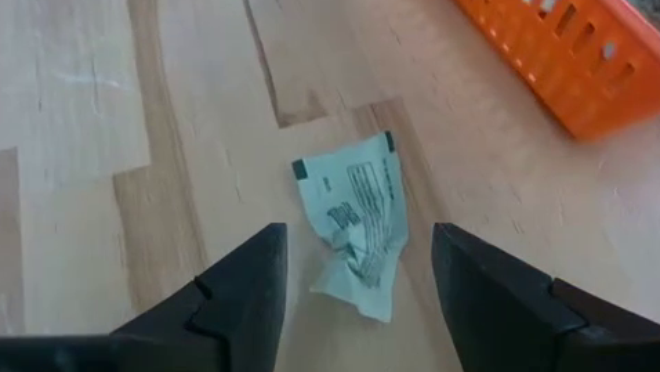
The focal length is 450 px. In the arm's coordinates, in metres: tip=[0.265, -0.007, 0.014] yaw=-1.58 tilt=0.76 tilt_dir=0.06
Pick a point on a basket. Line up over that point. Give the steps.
Basket: pixel (608, 73)
Spot straight below the gripper: (369, 259)
Error right in the picture ≈ 0.064 m
Error up in the picture ≈ 0.044 m
Picture right, in the arm's axes = (cos(yaw), sin(yaw)) = (cos(-1.58), sin(-1.58)) = (-0.009, -1.000)
Picture up, in the arm's axes = (-sin(yaw), cos(yaw)) = (1.000, -0.009)
Move = error right * picture right + error up * picture up = 0.064 * (-0.009, -1.000) + 0.044 * (1.000, -0.009) = (0.043, -0.064) m
Goal = tip + move = (0.265, -0.007) + (0.043, -0.064) = (0.308, -0.071) m
Distance to move = sqrt(0.043^2 + (-0.064)^2) = 0.077 m
Lined up to begin with (within 0.02 m)? 0.077 >= 0.02, so no
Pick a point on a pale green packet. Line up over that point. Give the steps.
Pale green packet: pixel (350, 180)
Spot straight below the gripper: (369, 259)
Error right in the picture ≈ -0.004 m
Error up in the picture ≈ 0.027 m
Picture right, in the arm's axes = (cos(yaw), sin(yaw)) = (cos(-1.58), sin(-1.58)) = (-0.009, -1.000)
Picture up, in the arm's axes = (-sin(yaw), cos(yaw)) = (1.000, -0.009)
Move = error right * picture right + error up * picture up = -0.004 * (-0.009, -1.000) + 0.027 * (1.000, -0.009) = (0.027, 0.004) m
Goal = tip + move = (0.265, -0.007) + (0.027, 0.004) = (0.292, -0.003) m
Distance to move = sqrt(0.027^2 + 0.004^2) = 0.027 m
Lined up to begin with (within 0.02 m)? 0.027 >= 0.02, so no
